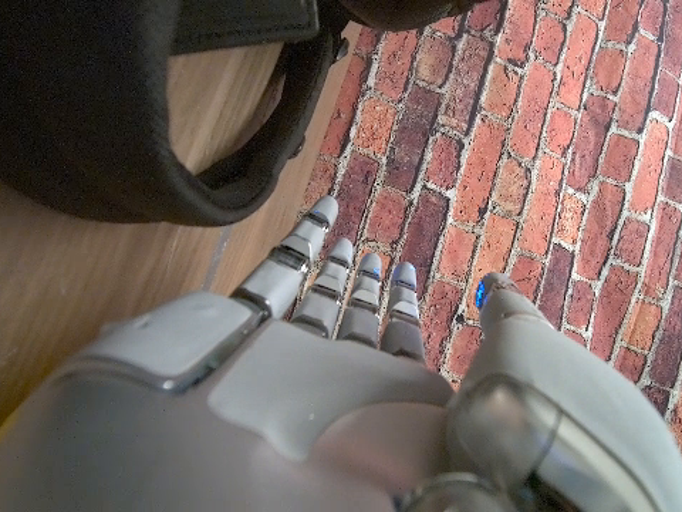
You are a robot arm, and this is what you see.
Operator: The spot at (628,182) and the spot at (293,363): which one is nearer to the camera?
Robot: the spot at (293,363)
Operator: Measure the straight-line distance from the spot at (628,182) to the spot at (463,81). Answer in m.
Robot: 0.386 m
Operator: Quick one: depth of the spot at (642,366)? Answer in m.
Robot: 0.545 m
